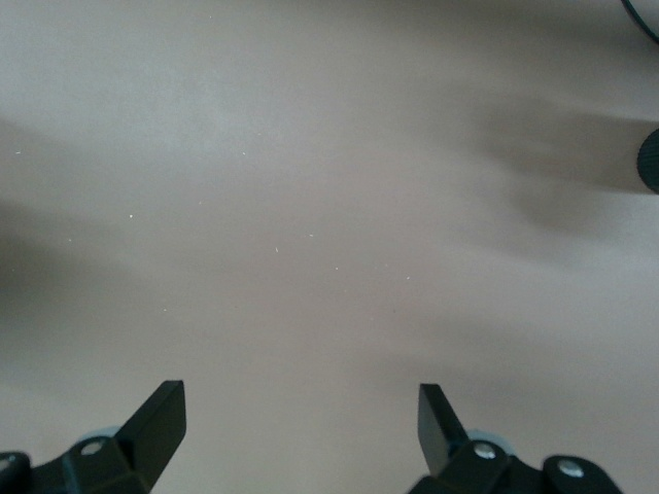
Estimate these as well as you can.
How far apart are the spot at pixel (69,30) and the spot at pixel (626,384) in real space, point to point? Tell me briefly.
Best guess: 94.4 cm.
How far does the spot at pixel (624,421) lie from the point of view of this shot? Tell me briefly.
58.2 cm, roughly.
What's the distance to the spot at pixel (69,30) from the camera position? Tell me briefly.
It's 55.5 cm away.
